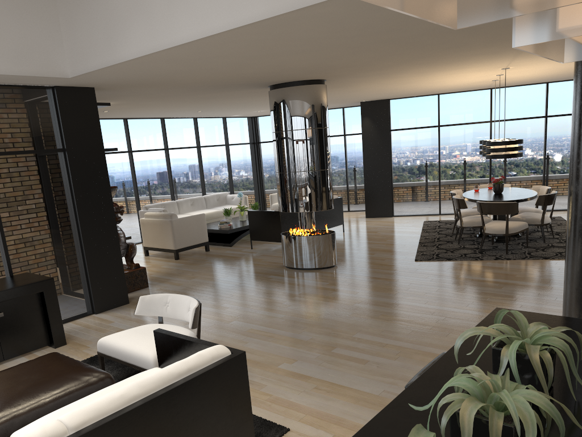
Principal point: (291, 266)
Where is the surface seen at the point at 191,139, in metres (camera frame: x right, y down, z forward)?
(-2.45, -3.13, 12.32)

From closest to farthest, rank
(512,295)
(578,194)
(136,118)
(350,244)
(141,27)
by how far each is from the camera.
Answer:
1. (578,194)
2. (141,27)
3. (512,295)
4. (350,244)
5. (136,118)

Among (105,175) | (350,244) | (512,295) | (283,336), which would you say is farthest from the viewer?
(350,244)

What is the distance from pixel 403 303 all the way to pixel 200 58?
338 cm

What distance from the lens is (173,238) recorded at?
9131 millimetres

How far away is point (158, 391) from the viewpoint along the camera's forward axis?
8.02 ft

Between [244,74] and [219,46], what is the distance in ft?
5.78

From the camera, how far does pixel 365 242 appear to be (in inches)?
370

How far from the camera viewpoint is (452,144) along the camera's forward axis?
11.4 meters

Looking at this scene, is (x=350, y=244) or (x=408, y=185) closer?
(x=350, y=244)

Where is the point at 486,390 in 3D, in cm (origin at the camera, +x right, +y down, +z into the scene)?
(47, 30, 120)

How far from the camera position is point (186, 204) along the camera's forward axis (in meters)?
11.9

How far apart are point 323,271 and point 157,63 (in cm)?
382

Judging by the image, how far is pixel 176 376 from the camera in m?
2.54

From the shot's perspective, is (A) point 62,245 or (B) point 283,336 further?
(A) point 62,245

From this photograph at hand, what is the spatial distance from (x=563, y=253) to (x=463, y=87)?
458 cm

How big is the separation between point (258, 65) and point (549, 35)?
15.5ft

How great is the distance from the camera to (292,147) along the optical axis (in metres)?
7.28

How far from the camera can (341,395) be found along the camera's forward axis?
12.4ft

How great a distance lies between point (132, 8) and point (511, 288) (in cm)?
500

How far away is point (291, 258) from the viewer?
775cm

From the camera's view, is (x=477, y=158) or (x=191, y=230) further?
(x=477, y=158)

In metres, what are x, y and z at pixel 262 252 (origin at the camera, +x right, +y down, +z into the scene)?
(-0.52, -0.26, 9.29)
